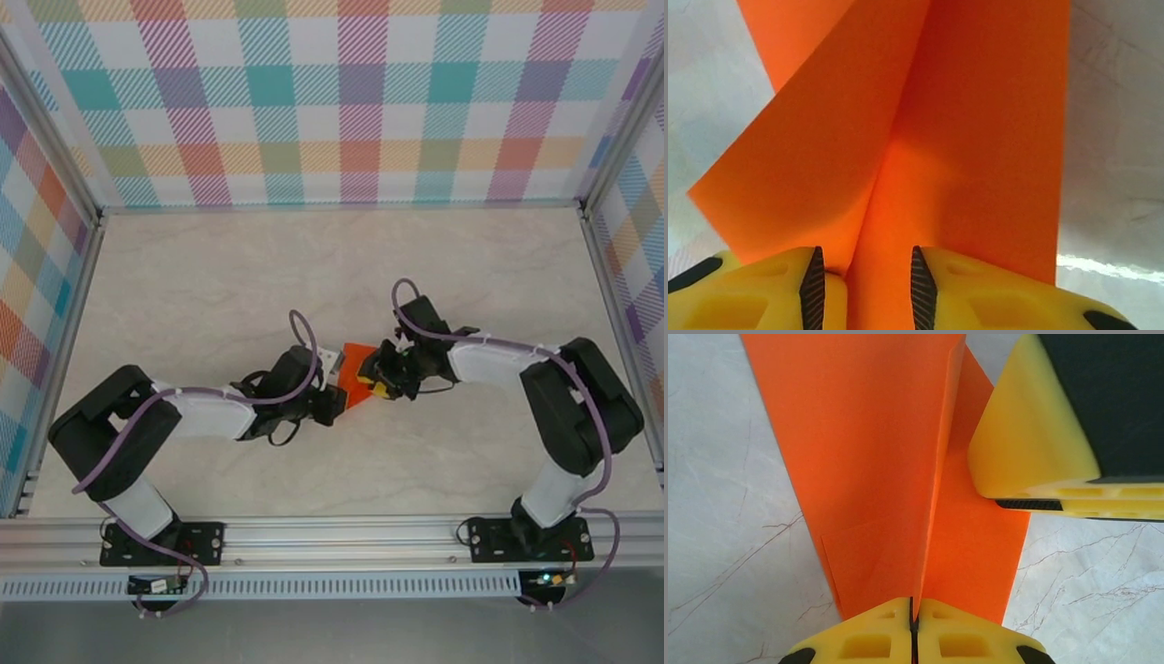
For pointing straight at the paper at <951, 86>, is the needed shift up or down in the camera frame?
Up
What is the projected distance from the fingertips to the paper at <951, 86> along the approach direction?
0.7cm
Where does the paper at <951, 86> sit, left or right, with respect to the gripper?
Right
